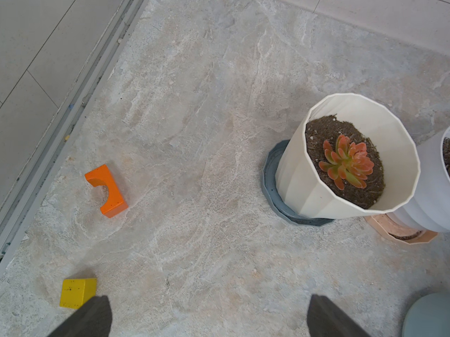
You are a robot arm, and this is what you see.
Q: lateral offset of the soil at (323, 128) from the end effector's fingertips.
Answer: 149 mm to the right
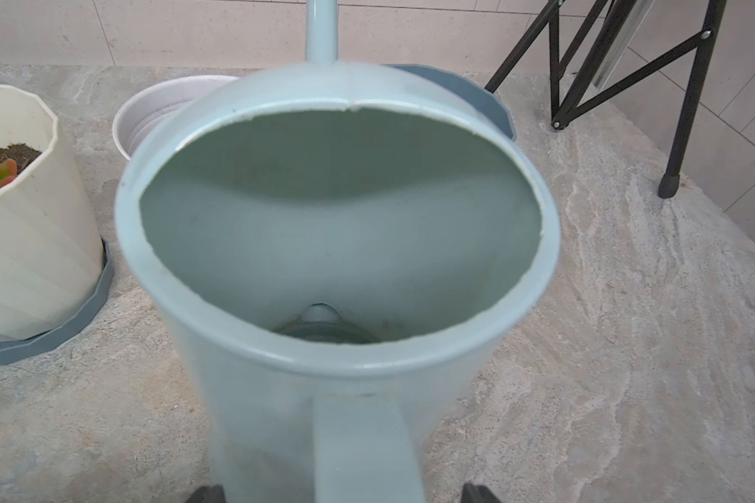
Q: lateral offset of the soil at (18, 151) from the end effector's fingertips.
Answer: 234 mm to the left
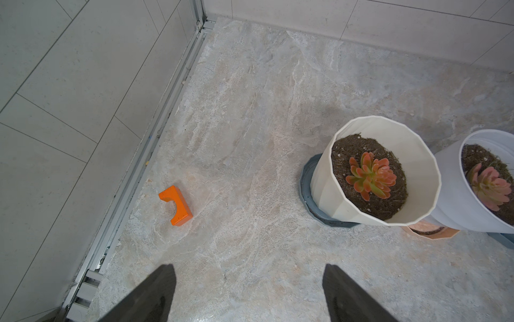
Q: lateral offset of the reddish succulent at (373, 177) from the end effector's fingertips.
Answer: 170 mm to the right
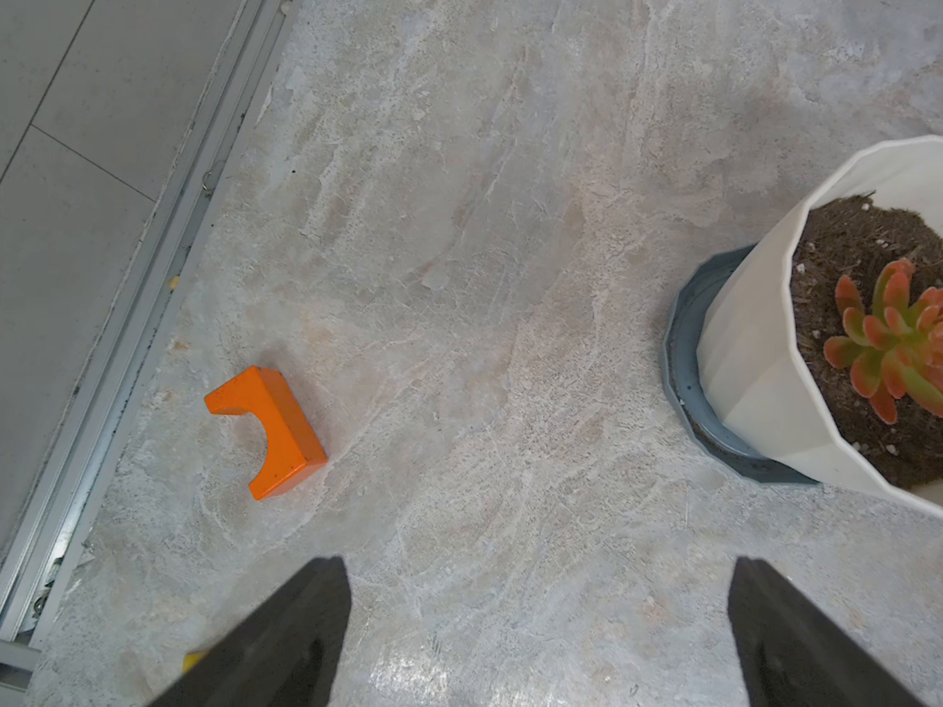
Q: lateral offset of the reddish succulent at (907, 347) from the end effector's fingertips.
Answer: 155 mm to the right
